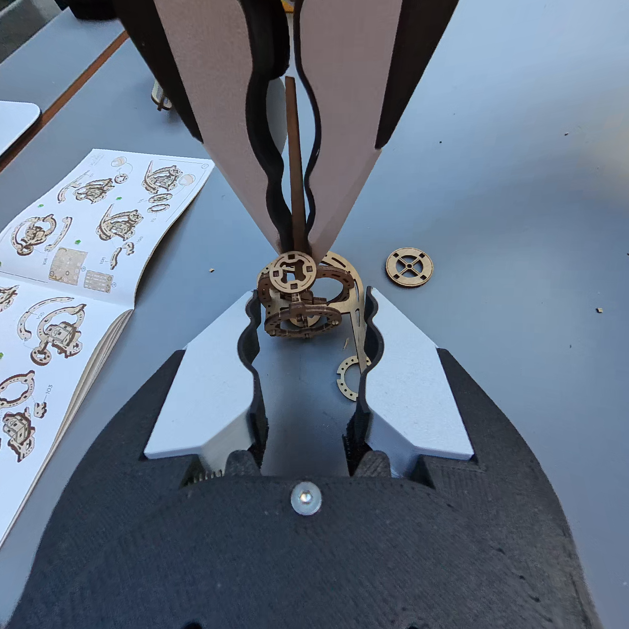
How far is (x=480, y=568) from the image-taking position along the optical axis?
4.2 centimetres

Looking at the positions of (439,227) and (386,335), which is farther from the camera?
(439,227)

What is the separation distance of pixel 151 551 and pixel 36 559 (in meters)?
0.02

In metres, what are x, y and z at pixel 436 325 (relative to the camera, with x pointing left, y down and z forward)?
(-0.074, 0.007, 0.159)

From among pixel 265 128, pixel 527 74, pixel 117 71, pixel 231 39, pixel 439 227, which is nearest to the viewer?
pixel 231 39

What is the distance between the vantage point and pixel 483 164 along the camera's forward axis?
204 millimetres

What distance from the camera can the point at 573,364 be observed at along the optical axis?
0.467ft

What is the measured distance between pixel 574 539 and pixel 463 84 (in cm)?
33.7

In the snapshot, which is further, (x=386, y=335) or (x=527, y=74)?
(x=527, y=74)

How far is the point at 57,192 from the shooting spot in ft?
0.78

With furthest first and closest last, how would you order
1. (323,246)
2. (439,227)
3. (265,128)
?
(439,227) > (323,246) > (265,128)

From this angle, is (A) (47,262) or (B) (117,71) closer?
(A) (47,262)

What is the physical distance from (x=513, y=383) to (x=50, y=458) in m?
0.26

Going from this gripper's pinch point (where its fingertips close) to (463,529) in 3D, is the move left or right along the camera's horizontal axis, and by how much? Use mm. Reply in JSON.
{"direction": "right", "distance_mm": 26}

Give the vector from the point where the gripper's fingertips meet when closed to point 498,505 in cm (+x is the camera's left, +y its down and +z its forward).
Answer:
(-3.7, 5.2, -10.1)

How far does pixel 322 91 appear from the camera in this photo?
7.7 centimetres

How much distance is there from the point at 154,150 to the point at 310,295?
245mm

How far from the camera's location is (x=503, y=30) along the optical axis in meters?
0.27

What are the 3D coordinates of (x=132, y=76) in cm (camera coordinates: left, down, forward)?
(21.8, -28.5, 31.6)

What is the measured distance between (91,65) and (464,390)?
0.55 m

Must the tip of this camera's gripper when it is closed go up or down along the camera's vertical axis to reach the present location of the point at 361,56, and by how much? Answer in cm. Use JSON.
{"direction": "up", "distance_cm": 5.4}

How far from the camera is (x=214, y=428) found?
0.219 feet

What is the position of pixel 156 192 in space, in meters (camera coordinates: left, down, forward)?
(0.136, -0.105, 0.227)

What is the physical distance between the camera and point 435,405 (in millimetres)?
72

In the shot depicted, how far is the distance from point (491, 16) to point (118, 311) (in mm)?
462

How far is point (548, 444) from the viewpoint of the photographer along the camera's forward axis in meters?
0.13

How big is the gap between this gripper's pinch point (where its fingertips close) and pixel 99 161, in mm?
269
